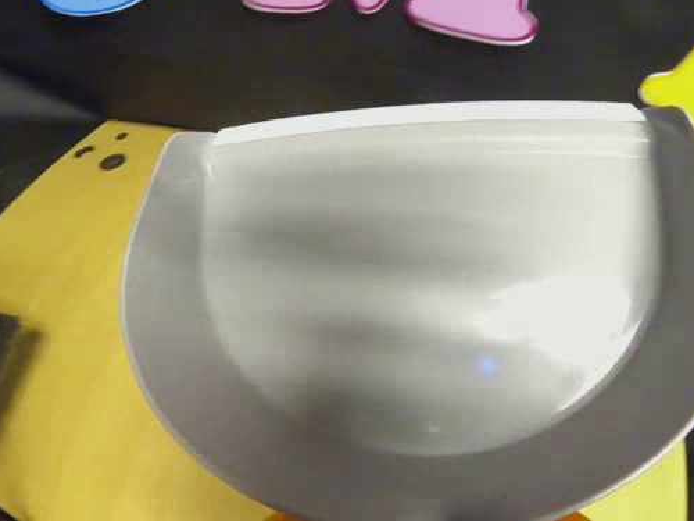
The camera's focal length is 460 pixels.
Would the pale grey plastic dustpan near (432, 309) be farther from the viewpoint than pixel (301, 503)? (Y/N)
Y

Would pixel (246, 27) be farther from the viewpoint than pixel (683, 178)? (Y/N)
Y

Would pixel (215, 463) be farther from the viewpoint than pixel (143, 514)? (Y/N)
N

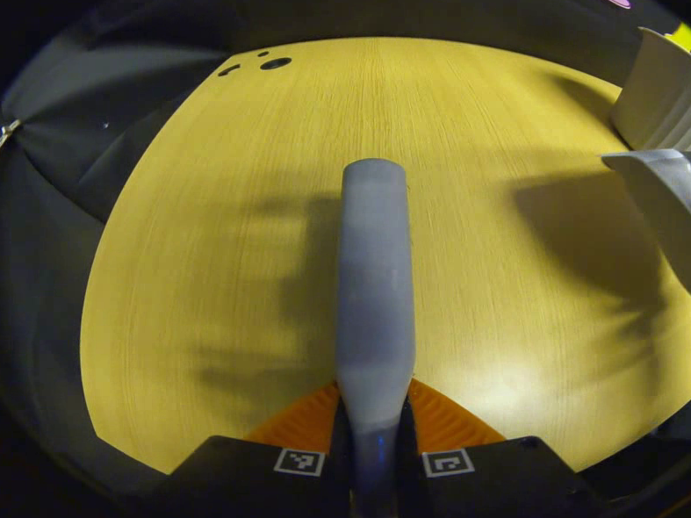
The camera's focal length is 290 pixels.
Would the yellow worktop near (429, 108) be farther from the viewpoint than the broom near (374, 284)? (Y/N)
Y

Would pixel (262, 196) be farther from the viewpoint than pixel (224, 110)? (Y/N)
N

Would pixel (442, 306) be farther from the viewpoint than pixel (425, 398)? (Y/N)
Y

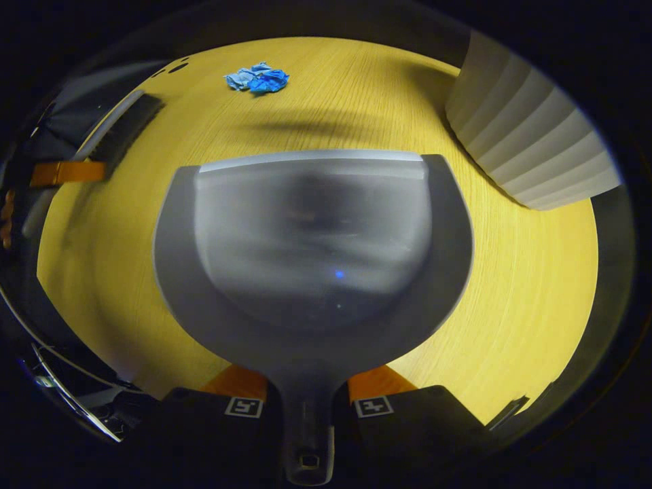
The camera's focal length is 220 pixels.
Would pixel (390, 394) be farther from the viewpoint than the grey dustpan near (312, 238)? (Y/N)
N

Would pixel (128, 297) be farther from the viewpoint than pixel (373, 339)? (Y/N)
Y

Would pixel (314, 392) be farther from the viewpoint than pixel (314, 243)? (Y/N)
N

